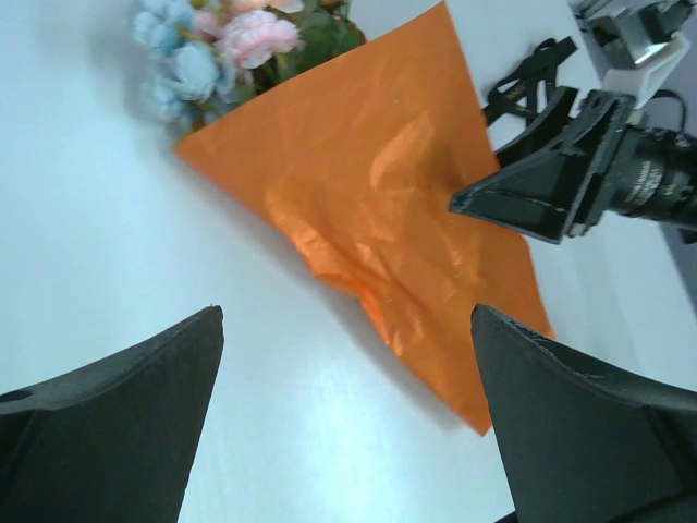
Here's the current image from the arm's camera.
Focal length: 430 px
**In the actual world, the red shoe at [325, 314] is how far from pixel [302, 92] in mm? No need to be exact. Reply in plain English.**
There isn't a red shoe in this view.

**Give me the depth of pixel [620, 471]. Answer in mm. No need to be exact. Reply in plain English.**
Looks like 68 mm.

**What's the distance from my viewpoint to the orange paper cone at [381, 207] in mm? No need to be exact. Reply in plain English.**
Close to 347 mm.

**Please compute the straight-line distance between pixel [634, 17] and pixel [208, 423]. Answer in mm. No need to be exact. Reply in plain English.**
I'd say 413 mm.

